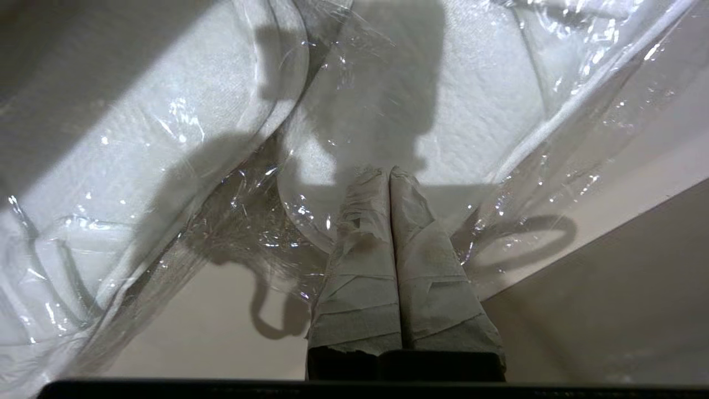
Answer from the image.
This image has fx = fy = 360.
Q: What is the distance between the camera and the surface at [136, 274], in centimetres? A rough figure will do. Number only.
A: 15
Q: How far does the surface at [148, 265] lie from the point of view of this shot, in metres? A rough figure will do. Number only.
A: 0.16
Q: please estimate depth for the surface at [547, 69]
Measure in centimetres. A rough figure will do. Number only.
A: 13
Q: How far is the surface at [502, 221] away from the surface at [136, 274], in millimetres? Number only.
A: 172
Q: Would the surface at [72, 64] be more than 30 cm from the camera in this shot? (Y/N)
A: N
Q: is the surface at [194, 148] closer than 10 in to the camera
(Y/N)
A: Y
